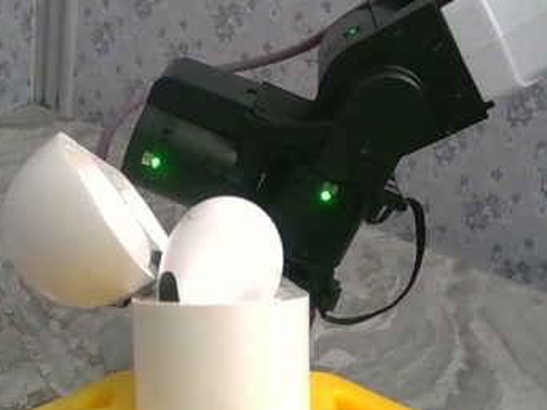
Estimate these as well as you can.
**Say whether the white charging case at column 222, row 394 sits closer to the lens than the spot at column 345, row 348 does.**
Yes

**What margin of depth does the spot at column 222, row 56 have over the spot at column 90, row 327 in cm? No need to be exact.**
30 centimeters

**Estimate the distance that separates the spot at column 45, row 5 and the white charging case at column 222, row 394. (Unit: cm) No need to be exact.**
84 centimeters

**What's the 3D distance the spot at column 90, row 327 to the spot at column 345, row 348 in cm? No need to be exact.**
21 centimeters

**Find the depth of the spot at column 456, row 227. (Unit: cm) No need to be exact.**
75 centimeters

